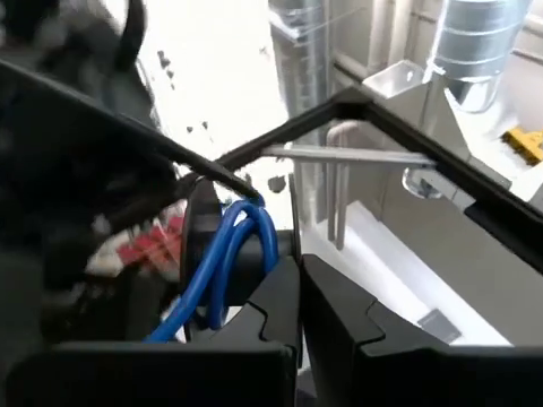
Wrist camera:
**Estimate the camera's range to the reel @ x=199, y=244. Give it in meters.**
0.12 m

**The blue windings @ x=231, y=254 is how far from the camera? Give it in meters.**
0.12 m

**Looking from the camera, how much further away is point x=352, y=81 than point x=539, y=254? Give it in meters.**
2.55 m

